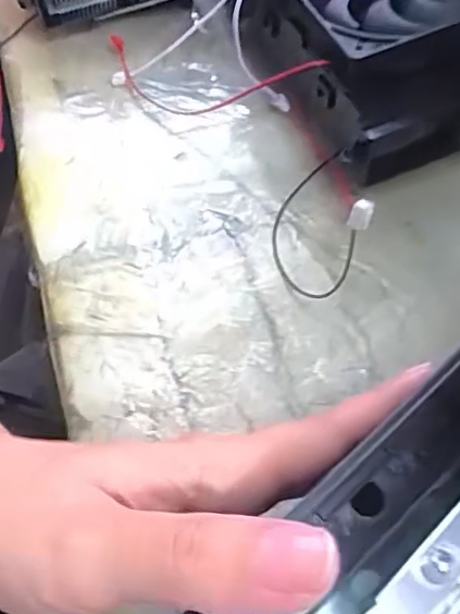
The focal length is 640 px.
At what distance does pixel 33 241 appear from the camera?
0.362 metres

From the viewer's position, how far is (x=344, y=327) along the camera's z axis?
34.1 centimetres

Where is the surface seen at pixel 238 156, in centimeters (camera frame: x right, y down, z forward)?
(0.5, -9.6, 40.3)

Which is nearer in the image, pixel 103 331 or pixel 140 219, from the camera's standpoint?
pixel 103 331

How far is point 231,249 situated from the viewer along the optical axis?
1.200 feet

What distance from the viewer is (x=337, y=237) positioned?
0.374 meters

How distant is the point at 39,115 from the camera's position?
16.42 inches

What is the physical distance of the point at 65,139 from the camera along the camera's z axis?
15.98 inches

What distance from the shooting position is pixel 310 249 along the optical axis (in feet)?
1.209

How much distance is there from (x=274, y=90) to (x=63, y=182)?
14.8cm

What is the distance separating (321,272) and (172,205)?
9.7 cm

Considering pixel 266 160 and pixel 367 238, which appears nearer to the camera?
pixel 367 238

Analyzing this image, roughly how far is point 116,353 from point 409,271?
0.165 meters

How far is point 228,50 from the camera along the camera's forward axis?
0.459m

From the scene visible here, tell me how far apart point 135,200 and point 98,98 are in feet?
0.312

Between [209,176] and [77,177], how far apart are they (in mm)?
81

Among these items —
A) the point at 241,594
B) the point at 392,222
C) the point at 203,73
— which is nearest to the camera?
the point at 241,594

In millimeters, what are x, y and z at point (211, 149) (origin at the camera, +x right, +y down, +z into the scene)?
(-12, -100, 404)

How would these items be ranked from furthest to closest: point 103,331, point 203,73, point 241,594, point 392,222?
point 203,73 → point 392,222 → point 103,331 → point 241,594

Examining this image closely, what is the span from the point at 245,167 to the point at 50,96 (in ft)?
0.473

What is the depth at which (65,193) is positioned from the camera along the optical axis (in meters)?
0.380

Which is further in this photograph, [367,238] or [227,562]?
[367,238]

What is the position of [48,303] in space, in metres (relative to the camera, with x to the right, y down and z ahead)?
(-0.099, -0.003, 0.344)
